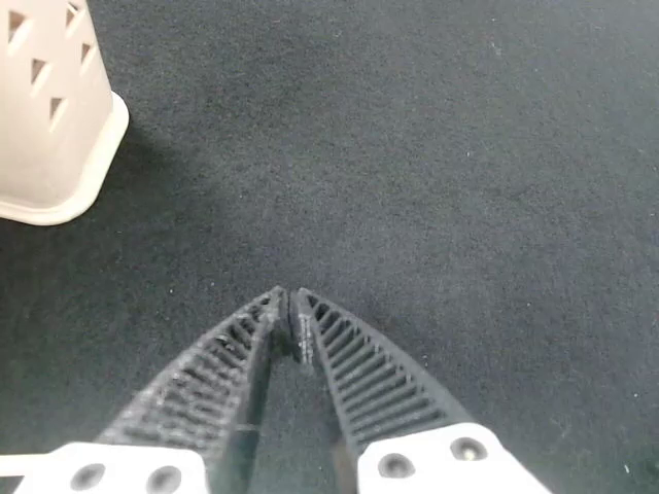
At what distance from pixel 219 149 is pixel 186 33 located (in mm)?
77

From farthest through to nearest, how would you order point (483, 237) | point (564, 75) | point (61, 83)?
point (564, 75) → point (483, 237) → point (61, 83)

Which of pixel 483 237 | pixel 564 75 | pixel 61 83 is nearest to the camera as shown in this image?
pixel 61 83

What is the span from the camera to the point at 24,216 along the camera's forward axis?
0.184 meters

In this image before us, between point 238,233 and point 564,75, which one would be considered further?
point 564,75

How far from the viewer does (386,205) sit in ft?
0.699

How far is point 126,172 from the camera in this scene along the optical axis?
20.2 centimetres

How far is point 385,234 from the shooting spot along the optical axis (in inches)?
8.11

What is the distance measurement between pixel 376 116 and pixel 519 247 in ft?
0.308

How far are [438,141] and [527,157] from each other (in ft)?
0.154

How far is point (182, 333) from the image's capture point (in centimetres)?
17.4

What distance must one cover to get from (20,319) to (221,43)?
0.162 metres

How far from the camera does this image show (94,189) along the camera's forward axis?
194mm

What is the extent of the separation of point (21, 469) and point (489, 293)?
0.181 m

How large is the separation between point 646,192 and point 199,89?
23.1cm

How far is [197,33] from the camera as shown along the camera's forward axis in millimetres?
246

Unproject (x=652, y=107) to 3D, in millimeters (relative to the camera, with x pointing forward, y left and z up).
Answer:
(270, -190, 77)

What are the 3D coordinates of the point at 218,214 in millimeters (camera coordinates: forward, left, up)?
(199, 45, 11)

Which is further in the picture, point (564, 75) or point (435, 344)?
point (564, 75)

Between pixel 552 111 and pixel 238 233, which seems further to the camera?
pixel 552 111

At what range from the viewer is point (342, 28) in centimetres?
26.4

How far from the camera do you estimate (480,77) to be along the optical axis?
10.26 inches

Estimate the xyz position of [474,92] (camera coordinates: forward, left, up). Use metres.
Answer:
(0.255, -0.082, 0.081)
